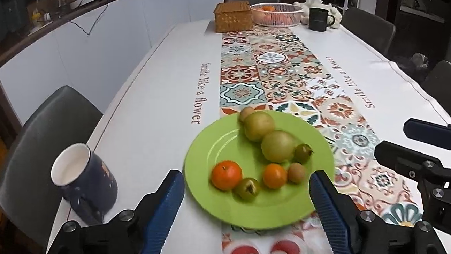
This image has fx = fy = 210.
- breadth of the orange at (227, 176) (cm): 4.2
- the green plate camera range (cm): 35.0
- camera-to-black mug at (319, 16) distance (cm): 81.6
